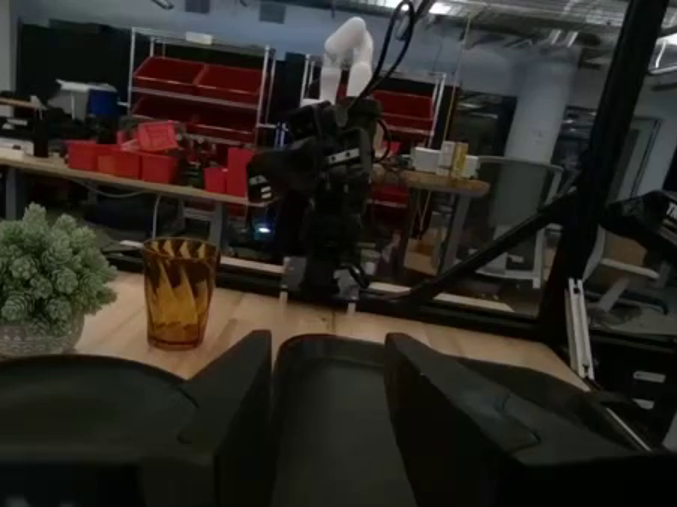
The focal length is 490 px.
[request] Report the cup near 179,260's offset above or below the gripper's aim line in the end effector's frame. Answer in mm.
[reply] down 110mm
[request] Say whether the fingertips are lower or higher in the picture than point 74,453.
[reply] higher
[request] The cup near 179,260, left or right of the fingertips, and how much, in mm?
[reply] left 133mm
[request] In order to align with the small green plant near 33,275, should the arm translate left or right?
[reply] left
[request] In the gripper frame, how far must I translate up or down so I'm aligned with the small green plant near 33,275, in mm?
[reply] down 95mm
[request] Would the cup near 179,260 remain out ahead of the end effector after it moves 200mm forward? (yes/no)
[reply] yes
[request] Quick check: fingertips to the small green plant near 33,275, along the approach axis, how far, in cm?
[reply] roughly 31.6cm
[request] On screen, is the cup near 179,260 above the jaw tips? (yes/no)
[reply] yes
